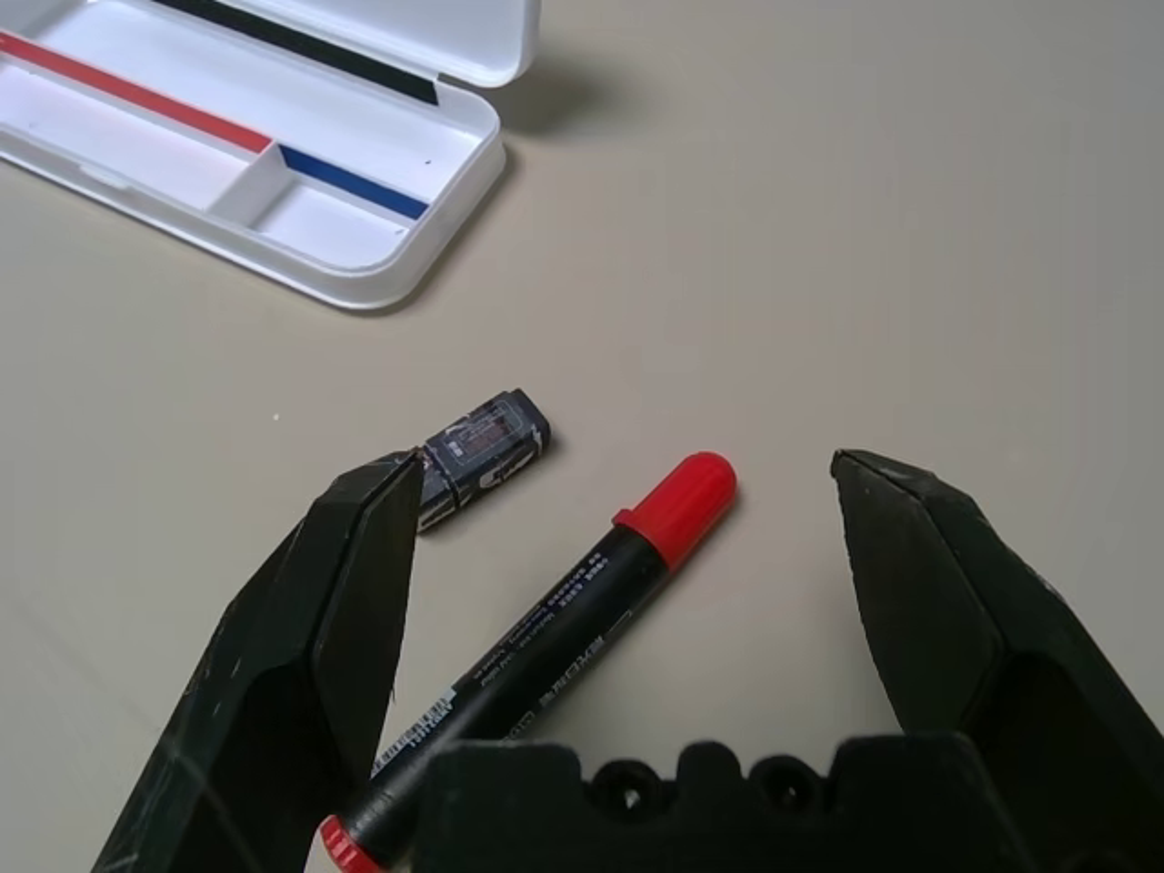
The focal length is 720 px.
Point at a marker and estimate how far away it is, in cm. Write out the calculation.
Position in the image: (566, 621)
Opposite edges: (504, 634), (561, 690)
Apparent span = sqrt((561 - 504)^2 + (690 - 634)^2) = 80 px
Actual span: about 1.8 cm
Depth = focal length * actual span / apparent span = 720 * 1.8 / 80 = 16.2 cm
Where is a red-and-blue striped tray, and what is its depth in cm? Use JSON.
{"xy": [348, 226], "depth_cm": 22.9}
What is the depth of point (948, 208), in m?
0.236
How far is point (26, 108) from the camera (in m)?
0.245
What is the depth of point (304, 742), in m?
0.081
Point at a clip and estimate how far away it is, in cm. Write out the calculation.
Position in the image: (482, 446)
Opposite edges: (450, 426), (491, 488)
Apparent span = sqrt((491 - 450)^2 + (488 - 426)^2) = 74 px
Actual span: about 2.0 cm
Depth = focal length * actual span / apparent span = 720 * 2.0 / 74 = 19.5 cm
